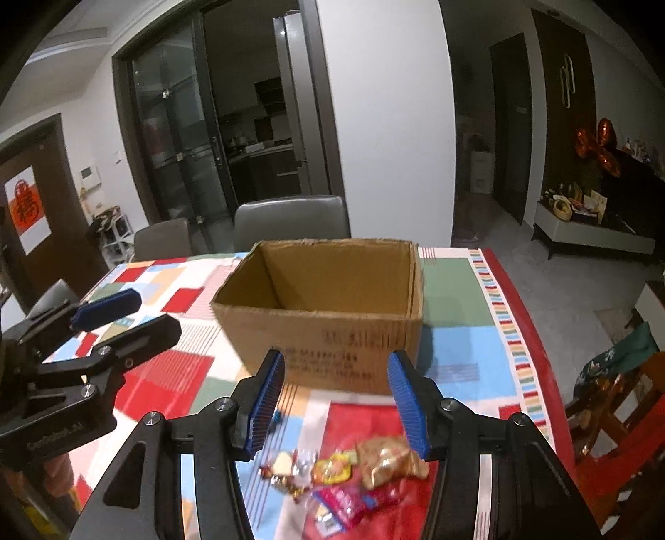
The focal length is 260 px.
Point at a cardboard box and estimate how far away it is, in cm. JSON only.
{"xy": [336, 304], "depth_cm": 41.5}
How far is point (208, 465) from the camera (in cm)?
5.1
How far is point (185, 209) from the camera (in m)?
1.619
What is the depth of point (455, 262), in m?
0.528
